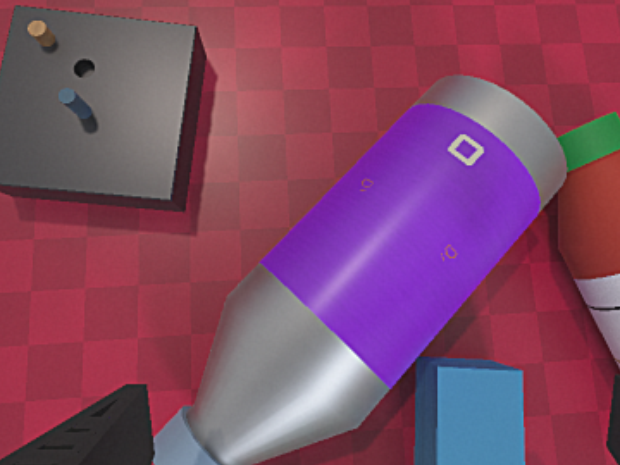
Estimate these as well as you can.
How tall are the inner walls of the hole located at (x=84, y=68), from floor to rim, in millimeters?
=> 5 mm
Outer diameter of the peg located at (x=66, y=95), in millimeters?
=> 5 mm
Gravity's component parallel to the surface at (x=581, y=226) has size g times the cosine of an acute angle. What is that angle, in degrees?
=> 15°
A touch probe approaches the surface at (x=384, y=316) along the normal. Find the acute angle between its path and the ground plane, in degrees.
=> 73°
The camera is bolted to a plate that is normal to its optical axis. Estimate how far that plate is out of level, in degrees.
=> 8°
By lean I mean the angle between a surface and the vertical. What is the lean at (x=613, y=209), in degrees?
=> 45°
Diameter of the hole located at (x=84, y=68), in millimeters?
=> 8 mm
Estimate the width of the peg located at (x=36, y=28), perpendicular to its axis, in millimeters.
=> 6 mm
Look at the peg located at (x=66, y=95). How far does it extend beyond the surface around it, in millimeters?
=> 15 mm
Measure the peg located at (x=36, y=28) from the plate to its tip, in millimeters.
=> 8 mm
